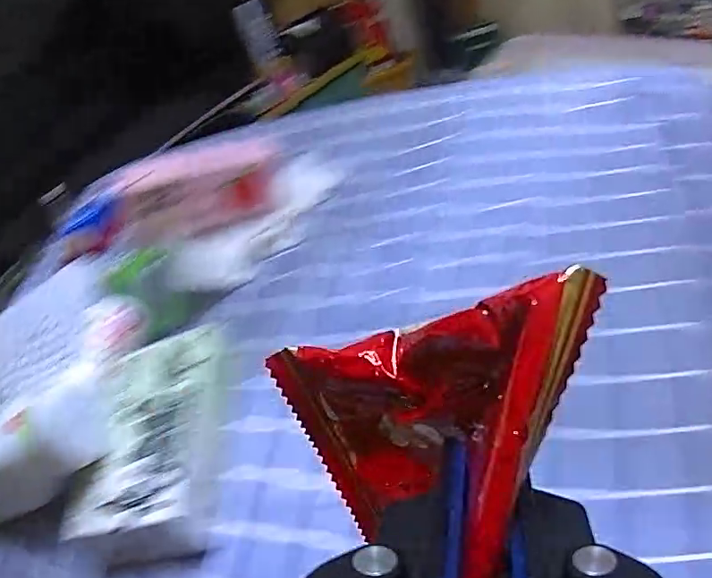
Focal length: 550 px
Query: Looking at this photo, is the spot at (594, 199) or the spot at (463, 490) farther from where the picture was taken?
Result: spot at (594, 199)
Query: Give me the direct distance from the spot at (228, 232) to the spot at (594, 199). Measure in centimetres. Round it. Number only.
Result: 26
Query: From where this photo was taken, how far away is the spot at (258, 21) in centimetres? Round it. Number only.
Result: 191
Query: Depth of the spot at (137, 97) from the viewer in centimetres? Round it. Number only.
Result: 171
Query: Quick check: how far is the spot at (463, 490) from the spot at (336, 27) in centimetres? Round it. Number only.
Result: 227
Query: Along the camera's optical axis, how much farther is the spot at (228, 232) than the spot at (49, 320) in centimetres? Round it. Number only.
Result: 6
